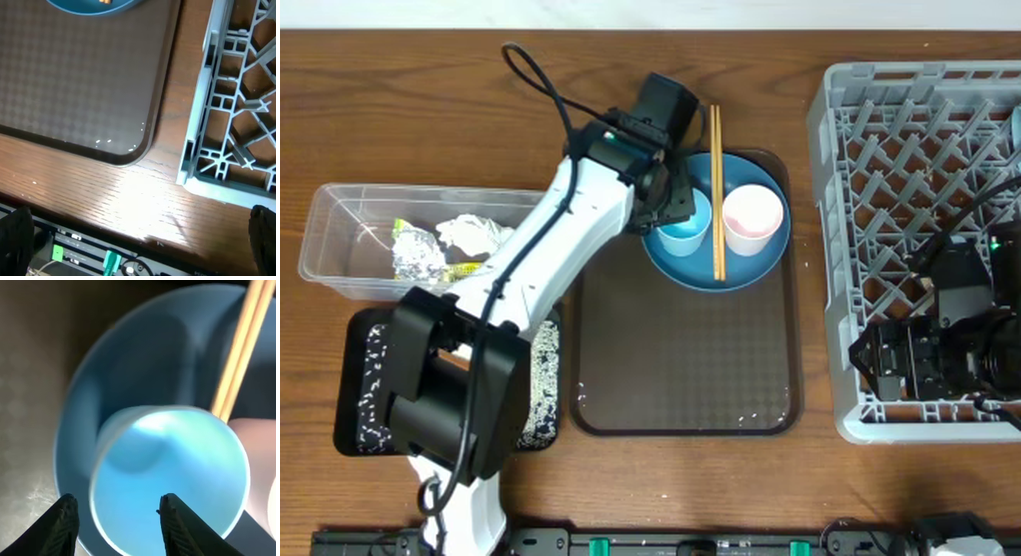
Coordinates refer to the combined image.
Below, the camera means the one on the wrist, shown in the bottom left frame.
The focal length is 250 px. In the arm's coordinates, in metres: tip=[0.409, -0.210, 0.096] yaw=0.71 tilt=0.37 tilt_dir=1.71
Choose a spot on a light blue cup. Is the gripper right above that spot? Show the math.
Light blue cup: at (168, 471)
Spot straight below the gripper: (93, 455)
Offset right in the image: about 0.051 m
Offset up in the image: about -0.012 m
Image right, in the arm's axes = (cos(yaw), sin(yaw)) = (cos(0.71), sin(0.71)) = (0.758, 0.652)
Image up, in the arm's axes = (-sin(yaw), cos(yaw)) = (-0.652, 0.758)
Move = offset right * image right + offset up * image up = 0.051 * (0.758, 0.652) + (-0.012) * (-0.652, 0.758) = (0.046, 0.024) m
Goal = tip + move = (0.409, -0.210) + (0.046, 0.024) = (0.455, -0.186) m
Distance to move = sqrt(0.046^2 + 0.024^2) = 0.052 m
Lined up (within 0.02 m)? 0.052 >= 0.02, so no
